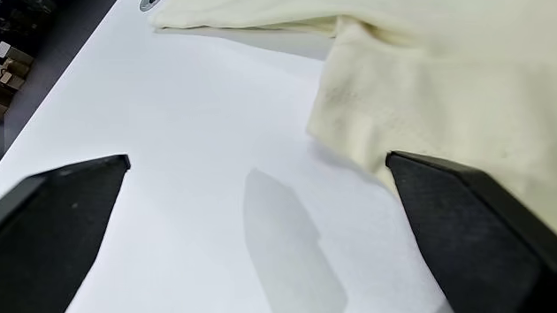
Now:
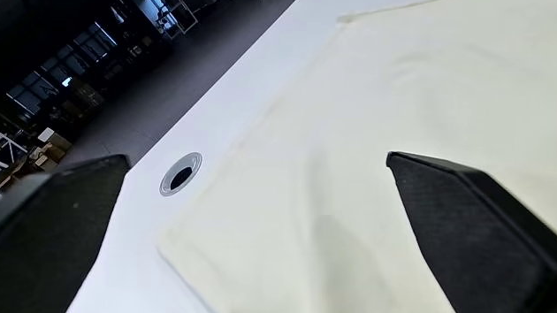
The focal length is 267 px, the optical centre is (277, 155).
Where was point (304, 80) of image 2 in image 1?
out of view
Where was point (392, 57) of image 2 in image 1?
out of view
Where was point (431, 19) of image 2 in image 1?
out of view
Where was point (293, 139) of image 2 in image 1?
out of view
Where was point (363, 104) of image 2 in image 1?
out of view
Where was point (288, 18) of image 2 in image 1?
out of view
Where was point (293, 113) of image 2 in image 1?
out of view
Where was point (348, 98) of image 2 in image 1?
out of view
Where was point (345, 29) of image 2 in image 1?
out of view
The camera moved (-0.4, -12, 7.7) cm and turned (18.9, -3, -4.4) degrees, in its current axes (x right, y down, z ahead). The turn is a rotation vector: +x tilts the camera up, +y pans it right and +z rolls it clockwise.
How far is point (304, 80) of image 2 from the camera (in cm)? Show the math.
Match in image 1: out of view, so can't triangulate
Depth ≈ 32.2 cm
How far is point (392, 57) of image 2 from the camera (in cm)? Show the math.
Match in image 1: out of view, so can't triangulate
Depth ≈ 24.8 cm
